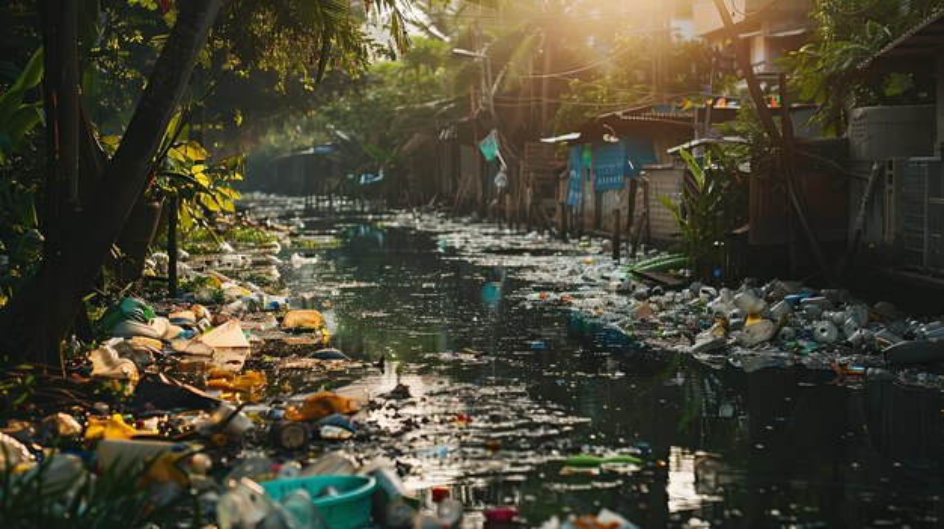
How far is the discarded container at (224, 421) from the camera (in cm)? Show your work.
Endpoints: (195, 425), (253, 426)
Actual size ~ 34.1 cm
Apparent size = sqrt((253 - 195)**2 + (426 - 425)**2) = 58 px
Focal length ~ 1250 px
Depth = focal length * actual size / apparent size = 1250 * 34.1 / 58 = 734.9 cm
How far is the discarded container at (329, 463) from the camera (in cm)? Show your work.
Endpoints: (303, 468), (358, 467)
Actual size ~ 27.8 cm
Apparent size = sqrt((358 - 303)**2 + (468 - 467)**2) = 55 px
Depth = focal length * actual size / apparent size = 1250 * 27.8 / 55 = 631.8 cm
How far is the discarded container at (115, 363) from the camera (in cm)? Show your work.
Endpoints: (89, 361), (134, 363)
Actual size ~ 34.4 cm
Apparent size = sqrt((134 - 89)**2 + (363 - 361)**2) = 45 px
Depth = focal length * actual size / apparent size = 1250 * 34.4 / 45 = 955.6 cm
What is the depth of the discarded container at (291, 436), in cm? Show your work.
Endpoints: (268, 436), (309, 436)
Actual size ~ 24.2 cm
Apparent size = 309 - 268 = 41 px
Depth = focal length * actual size / apparent size = 1250 * 24.2 / 41 = 737.8 cm
